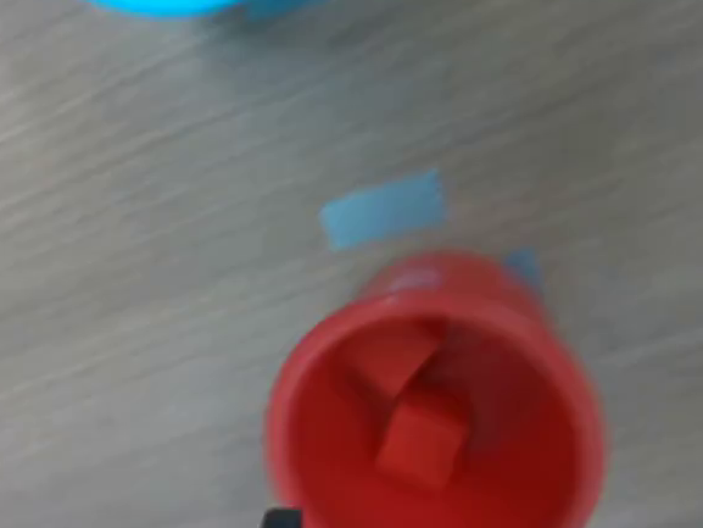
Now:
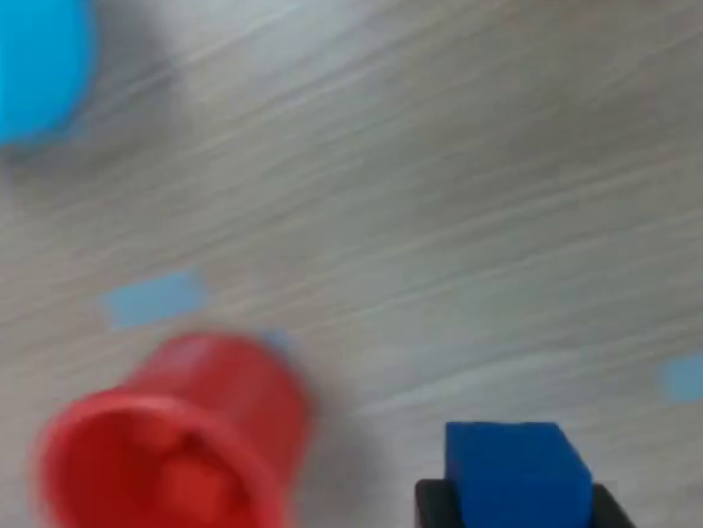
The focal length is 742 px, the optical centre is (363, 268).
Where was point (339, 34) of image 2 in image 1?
out of view
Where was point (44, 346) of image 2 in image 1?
[244, 267]
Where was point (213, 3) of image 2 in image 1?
out of view
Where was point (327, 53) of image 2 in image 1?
out of view
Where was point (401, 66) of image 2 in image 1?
out of view
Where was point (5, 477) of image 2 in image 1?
[168, 431]
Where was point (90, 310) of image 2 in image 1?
[310, 221]
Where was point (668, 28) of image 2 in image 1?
out of view
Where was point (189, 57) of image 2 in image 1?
out of view
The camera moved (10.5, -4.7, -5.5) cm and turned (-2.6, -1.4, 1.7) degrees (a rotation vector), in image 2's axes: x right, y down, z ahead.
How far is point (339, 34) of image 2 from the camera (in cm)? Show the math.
Match in image 1: out of view, so can't triangulate
Depth by eye ≈ 26.5 cm
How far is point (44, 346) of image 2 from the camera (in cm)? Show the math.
Match in image 1: (244, 267)
Lens distortion: small
With the camera's turn undone = (244, 267) rotated by (2.6, 1.4, -1.7) degrees = (262, 237)
Disparity in x = 262 − 44 = 218 px
Pixels from centre = 262 − 363 = -101 px
Depth = (focal length × move right − pixels from centre × move ahead) ÷ disparity = (742 × 10.5 − (-101) × (-5.5)) ÷ 218 = (7791 − 555.5) ÷ 218 = 7235.5 ÷ 218 = 33.2 cm
